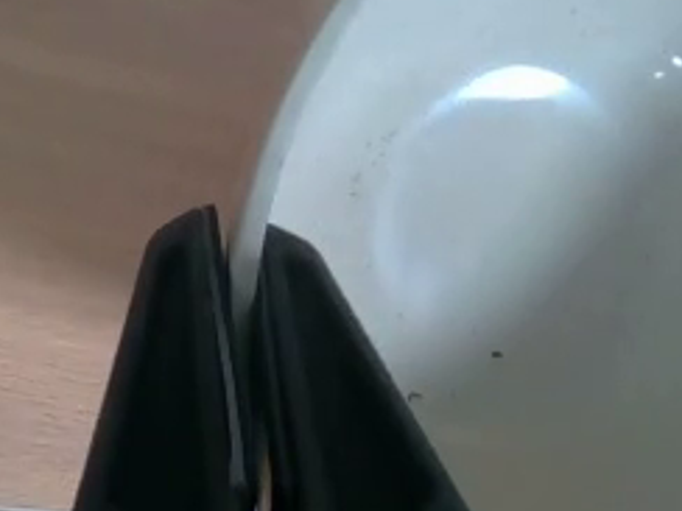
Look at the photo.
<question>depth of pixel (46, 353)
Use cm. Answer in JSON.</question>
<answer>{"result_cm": 16.4}</answer>
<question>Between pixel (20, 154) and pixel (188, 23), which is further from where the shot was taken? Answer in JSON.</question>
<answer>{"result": "pixel (188, 23)"}</answer>
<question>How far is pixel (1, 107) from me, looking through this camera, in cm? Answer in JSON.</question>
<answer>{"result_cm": 16.3}</answer>
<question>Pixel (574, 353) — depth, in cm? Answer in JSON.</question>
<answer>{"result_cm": 18.2}</answer>
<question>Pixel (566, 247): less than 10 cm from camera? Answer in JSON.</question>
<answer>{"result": false}</answer>
